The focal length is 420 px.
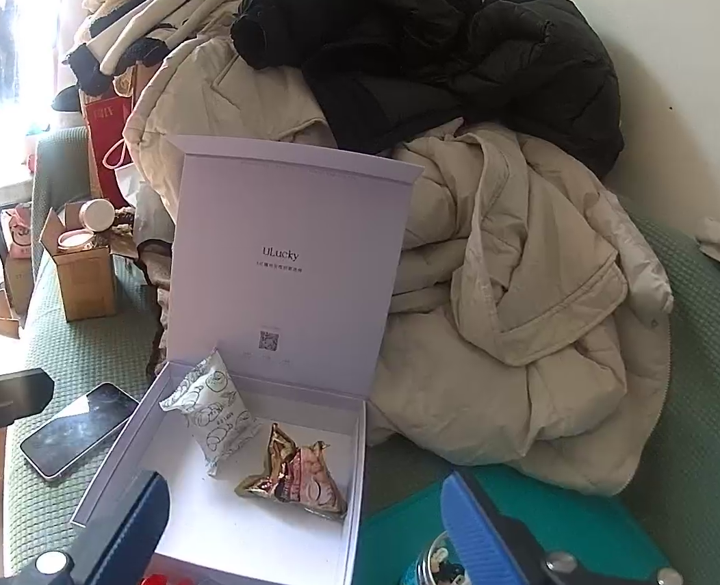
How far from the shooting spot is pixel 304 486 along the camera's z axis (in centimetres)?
34.0

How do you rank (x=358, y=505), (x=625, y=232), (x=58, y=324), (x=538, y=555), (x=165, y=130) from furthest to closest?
(x=58, y=324), (x=625, y=232), (x=165, y=130), (x=358, y=505), (x=538, y=555)

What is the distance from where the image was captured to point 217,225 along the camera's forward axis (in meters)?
0.393

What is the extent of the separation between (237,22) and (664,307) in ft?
1.889

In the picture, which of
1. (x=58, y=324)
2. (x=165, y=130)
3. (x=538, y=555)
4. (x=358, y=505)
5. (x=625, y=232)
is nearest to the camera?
(x=538, y=555)

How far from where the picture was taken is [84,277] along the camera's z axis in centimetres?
49.9

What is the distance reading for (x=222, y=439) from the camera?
1.202 ft

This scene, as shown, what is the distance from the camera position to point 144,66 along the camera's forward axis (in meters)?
0.499

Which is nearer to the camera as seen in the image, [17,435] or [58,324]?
[17,435]

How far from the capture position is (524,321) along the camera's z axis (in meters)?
0.457

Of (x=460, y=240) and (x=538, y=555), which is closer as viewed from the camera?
(x=538, y=555)

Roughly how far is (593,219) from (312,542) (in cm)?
49.0

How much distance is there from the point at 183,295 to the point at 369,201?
209 mm

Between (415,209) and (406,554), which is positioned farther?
(415,209)

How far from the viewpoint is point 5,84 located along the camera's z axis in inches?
51.16

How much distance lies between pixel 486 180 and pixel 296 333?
10.17 inches

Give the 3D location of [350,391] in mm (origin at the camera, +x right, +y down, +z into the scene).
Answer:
(-9, 103, 432)

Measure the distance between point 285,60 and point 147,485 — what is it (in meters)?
0.516

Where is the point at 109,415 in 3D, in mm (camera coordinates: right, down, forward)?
(-273, 128, 387)

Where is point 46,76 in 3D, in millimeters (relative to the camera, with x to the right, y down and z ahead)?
(-1317, -1057, 1313)

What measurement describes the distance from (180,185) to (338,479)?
341 mm

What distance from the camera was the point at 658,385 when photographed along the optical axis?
42.5cm

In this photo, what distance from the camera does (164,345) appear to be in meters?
0.488
